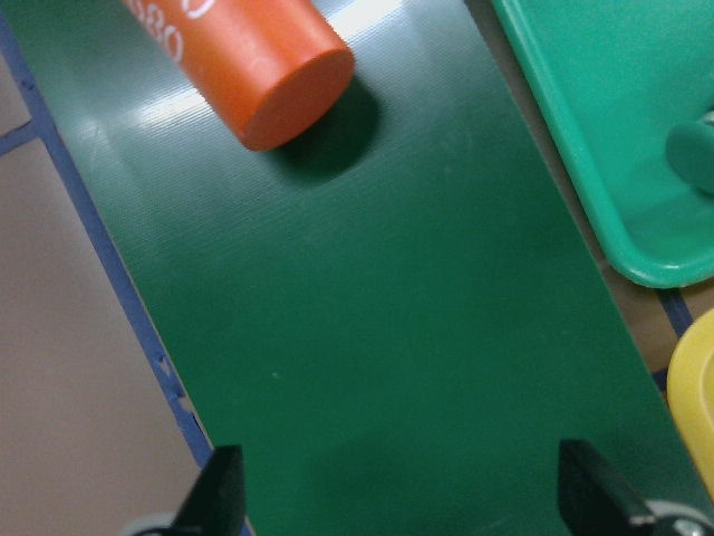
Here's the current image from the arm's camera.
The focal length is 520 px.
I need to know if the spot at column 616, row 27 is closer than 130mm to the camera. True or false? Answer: False.
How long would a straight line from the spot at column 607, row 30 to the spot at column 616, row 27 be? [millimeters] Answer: It's about 4mm.
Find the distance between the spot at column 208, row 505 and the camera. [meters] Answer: It's about 0.114m away.
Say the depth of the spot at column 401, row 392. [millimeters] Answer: Roughly 184mm.
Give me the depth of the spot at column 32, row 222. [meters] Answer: Estimated at 0.266m.
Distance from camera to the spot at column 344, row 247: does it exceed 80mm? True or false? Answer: True.
